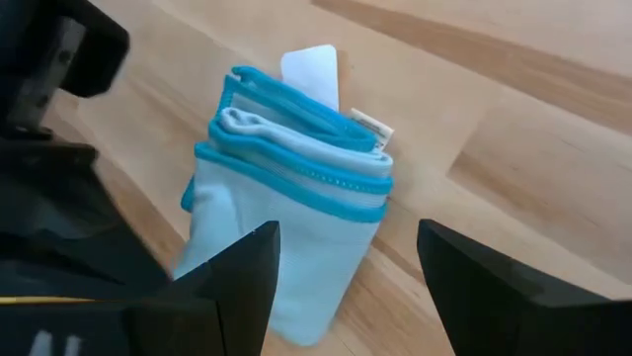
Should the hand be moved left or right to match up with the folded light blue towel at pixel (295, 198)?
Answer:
left
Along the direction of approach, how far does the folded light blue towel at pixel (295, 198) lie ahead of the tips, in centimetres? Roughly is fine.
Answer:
4
